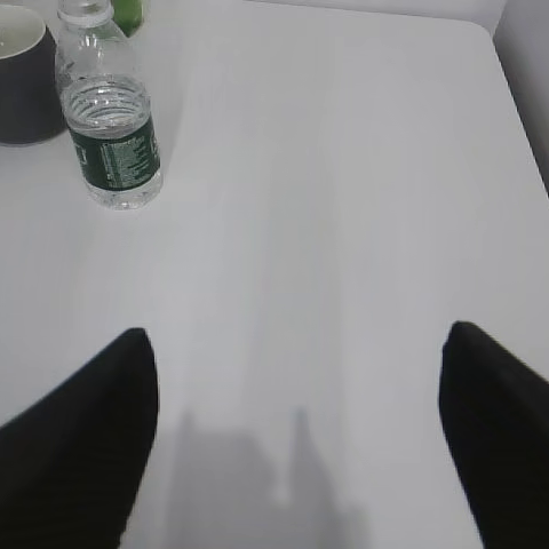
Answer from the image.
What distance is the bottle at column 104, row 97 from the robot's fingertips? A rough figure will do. 34 cm
